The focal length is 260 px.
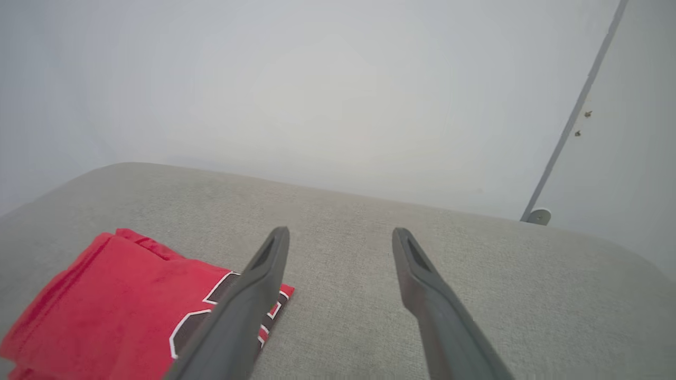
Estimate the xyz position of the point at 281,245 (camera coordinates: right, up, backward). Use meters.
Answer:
(-0.020, -0.021, -0.095)

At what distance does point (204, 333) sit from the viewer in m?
0.061

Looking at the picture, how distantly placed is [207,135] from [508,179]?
715mm

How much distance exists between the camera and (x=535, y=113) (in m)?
0.444

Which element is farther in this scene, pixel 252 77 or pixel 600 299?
pixel 252 77

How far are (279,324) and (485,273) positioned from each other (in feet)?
0.778

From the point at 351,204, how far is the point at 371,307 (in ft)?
0.602

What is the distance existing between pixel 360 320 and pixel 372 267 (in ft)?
0.222

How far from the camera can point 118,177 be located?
563 millimetres

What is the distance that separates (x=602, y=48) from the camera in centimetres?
36.9

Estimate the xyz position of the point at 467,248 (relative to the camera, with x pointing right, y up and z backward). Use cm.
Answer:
(17.0, -7.7, -33.4)

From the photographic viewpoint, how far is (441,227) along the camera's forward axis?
0.371 meters

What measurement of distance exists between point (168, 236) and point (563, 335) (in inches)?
18.85

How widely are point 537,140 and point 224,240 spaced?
557 millimetres

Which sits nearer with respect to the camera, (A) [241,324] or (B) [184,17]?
(A) [241,324]

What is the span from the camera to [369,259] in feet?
1.041

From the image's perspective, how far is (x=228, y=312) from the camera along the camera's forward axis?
2.67 inches

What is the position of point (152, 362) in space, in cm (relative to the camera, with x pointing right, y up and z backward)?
(-14.2, -13.5, -19.6)

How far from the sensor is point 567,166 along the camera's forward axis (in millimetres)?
510

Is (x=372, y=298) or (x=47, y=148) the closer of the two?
(x=372, y=298)

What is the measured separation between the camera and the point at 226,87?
590mm

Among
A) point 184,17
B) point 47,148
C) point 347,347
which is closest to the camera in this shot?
point 347,347

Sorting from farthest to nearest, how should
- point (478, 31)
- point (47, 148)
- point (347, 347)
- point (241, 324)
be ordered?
point (47, 148) > point (478, 31) > point (347, 347) > point (241, 324)
